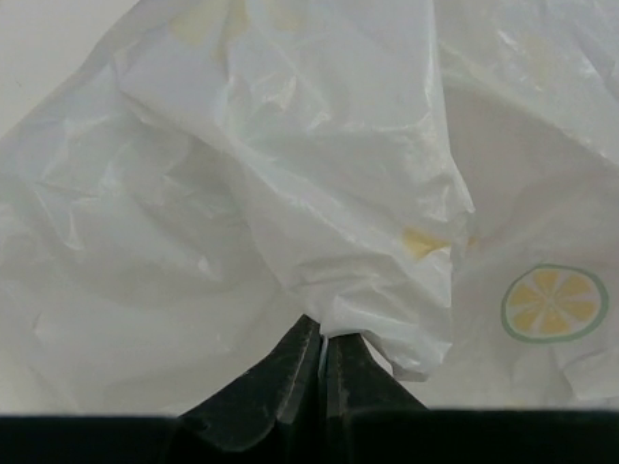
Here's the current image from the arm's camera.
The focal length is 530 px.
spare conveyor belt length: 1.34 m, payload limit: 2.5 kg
Q: From the surface at (394,199), how far is the surface at (411,0)? Round it. Use a full sentence.
A: The segment joining the surface at (394,199) and the surface at (411,0) has a length of 0.05 meters.
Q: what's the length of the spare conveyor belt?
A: 1.34 m
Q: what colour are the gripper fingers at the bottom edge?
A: The gripper fingers are black.
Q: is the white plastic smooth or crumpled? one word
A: Crumpled
Q: Does the camera see the surface at (295,220) from a shorter distance than the surface at (513,40)?
A: Yes
Q: Depth ordering question: the bag near (353,161) in front of the surface at (614,59) relative to the camera?
A: Yes
Q: Of the surface at (616,163) and the surface at (411,0), which one is farther from the camera? Use a full sentence.
A: Of the surface at (411,0) and the surface at (616,163), the one with the larger depth is the surface at (616,163).
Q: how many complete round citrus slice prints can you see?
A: just one
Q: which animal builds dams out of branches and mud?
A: the beaver
